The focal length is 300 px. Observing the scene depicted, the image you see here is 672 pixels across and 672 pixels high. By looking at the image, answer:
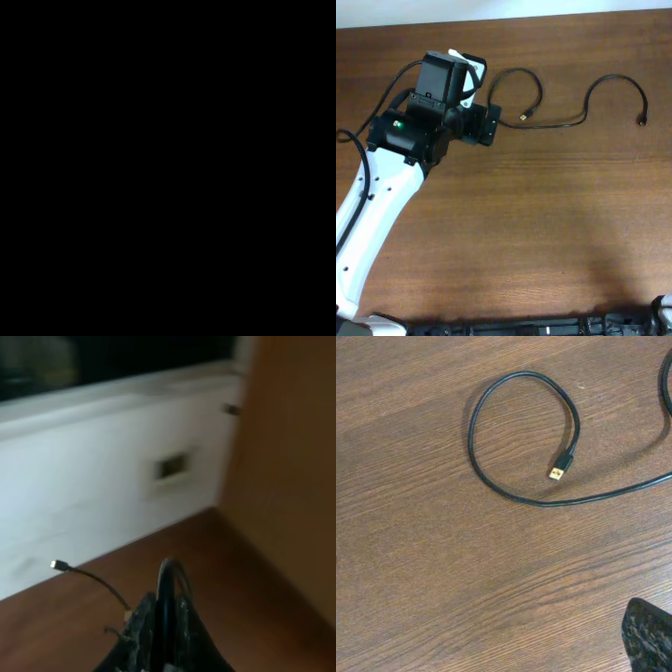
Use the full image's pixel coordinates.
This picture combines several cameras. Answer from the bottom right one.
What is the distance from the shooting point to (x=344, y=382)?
365mm

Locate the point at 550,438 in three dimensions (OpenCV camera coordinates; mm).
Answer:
(52, -76, 352)

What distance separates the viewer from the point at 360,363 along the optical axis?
14.60 inches

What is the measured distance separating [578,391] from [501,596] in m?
0.253

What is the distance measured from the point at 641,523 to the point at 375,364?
0.368 m

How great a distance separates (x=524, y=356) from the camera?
0.377 m

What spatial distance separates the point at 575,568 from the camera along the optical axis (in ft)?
1.047

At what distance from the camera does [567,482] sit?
0.340 meters

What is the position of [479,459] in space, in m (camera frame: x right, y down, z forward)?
(-0.029, -0.050, 0.345)

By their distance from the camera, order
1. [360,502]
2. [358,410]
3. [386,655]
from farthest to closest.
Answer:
[358,410]
[360,502]
[386,655]

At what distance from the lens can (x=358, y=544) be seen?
31.9 centimetres

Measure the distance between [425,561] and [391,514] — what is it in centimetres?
6.5

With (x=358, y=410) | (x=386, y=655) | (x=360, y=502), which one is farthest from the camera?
(x=358, y=410)

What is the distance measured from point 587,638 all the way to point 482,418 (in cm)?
26.2

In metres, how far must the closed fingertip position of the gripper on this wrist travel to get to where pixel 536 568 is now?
0.229

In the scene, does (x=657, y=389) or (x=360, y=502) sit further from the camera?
(x=657, y=389)

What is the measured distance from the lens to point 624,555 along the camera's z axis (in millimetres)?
323

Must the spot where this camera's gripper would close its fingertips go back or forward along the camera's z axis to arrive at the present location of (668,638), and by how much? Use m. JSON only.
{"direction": "back", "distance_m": 0.017}

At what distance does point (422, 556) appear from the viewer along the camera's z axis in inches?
12.52

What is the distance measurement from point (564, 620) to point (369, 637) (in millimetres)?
198

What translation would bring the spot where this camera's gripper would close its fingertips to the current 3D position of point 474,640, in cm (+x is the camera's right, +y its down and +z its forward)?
(-2.2, 10.3, 20.6)

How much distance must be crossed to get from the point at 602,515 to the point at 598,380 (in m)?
0.166

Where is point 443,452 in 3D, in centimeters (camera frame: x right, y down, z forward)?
(-7.1, -6.0, 34.6)

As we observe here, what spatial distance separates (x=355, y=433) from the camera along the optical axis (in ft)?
1.145

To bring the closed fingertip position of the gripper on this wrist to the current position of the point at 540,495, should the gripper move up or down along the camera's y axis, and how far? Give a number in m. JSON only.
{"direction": "up", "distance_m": 0.044}

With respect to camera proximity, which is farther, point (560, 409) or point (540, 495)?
point (560, 409)
